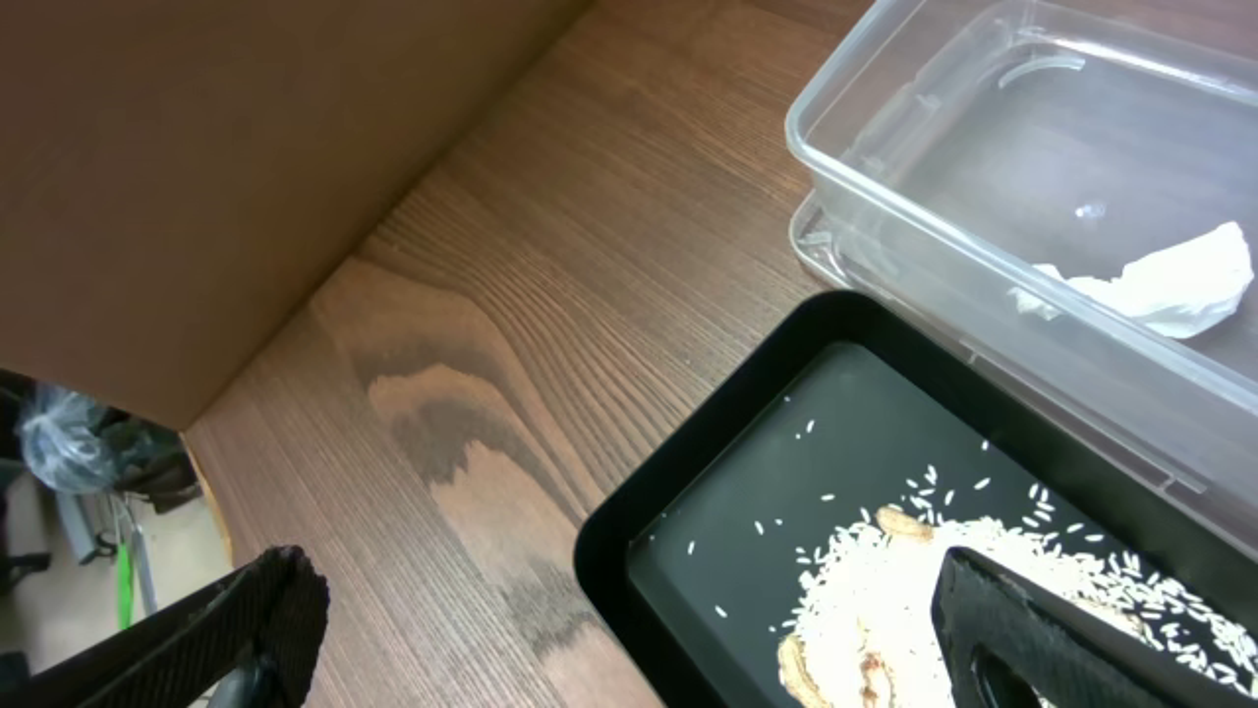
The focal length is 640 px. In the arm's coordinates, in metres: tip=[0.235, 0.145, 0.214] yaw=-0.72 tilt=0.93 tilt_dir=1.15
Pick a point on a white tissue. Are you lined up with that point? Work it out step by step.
White tissue: at (1170, 280)
Spot straight below the gripper: (810, 620)
Gap right in the picture ≈ 0.157 m
Gap up in the picture ≈ 0.122 m
Picture right, in the arm's axes = (cos(yaw), sin(yaw)) = (cos(-0.72), sin(-0.72)) = (0.752, -0.659)
Picture up, in the arm's axes = (-sin(yaw), cos(yaw)) = (0.659, 0.752)
Move = gap right × picture right + gap up × picture up = 0.157 × (0.752, -0.659) + 0.122 × (0.659, 0.752) = (0.198, -0.012) m
Target = tip + move = (0.235, 0.145) + (0.198, -0.012) = (0.433, 0.133) m
Distance to move = √(0.198² + (-0.012)²) = 0.198 m
Lined up (within 0.02 m)? 0.198 ≥ 0.02, so no
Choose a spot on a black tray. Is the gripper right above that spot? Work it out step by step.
Black tray: at (649, 531)
Spot straight below the gripper: (810, 620)
Gap right in the picture ≈ -0.076 m
Gap up in the picture ≈ 0.043 m
Picture right, in the arm's axes = (cos(yaw), sin(yaw)) = (cos(-0.72), sin(-0.72)) = (0.752, -0.659)
Picture up, in the arm's axes = (-sin(yaw), cos(yaw)) = (0.659, 0.752)
Move = gap right × picture right + gap up × picture up = -0.076 × (0.752, -0.659) + 0.043 × (0.659, 0.752) = (-0.029, 0.082) m
Target = tip + move = (0.235, 0.145) + (-0.029, 0.082) = (0.206, 0.227) m
Distance to move = √((-0.029)² + 0.082²) = 0.087 m
Lined up (within 0.02 m)? 0.087 ≥ 0.02, so no
